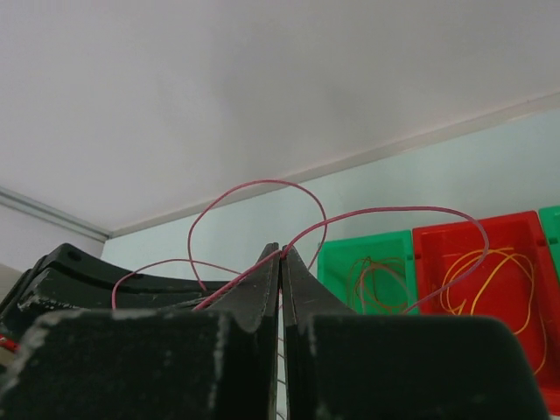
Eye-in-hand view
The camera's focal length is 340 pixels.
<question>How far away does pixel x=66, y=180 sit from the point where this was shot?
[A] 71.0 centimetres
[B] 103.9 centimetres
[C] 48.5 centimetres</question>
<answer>[A]</answer>
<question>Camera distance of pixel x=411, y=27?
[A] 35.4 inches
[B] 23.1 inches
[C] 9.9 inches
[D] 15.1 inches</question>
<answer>[D]</answer>
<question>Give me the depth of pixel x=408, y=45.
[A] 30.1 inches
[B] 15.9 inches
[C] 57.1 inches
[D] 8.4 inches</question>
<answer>[B]</answer>
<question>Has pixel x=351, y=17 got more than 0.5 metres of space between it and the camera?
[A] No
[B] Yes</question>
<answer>[A]</answer>
